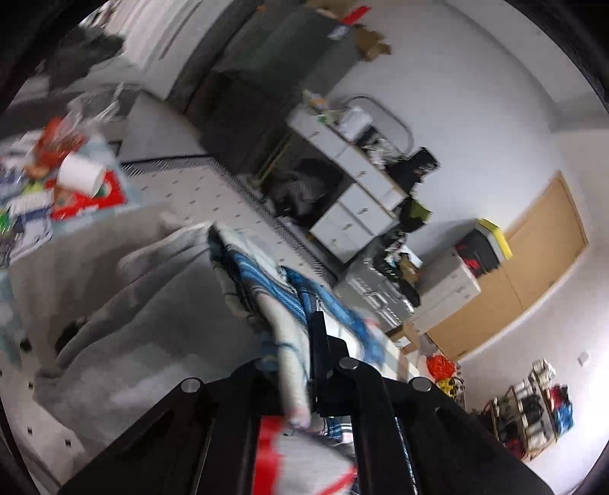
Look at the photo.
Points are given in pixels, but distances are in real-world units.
measured distance the spot at pixel x=412, y=134 to the spot at pixel x=243, y=420: 1.95 metres
farther object (the spot at pixel x=243, y=420 | the spot at pixel x=412, y=134): The spot at pixel x=412, y=134
line length the spot at pixel x=297, y=61 to the spot at pixel x=487, y=323: 2.82 metres
the spot at pixel x=487, y=323 distance from lens: 1.78 metres
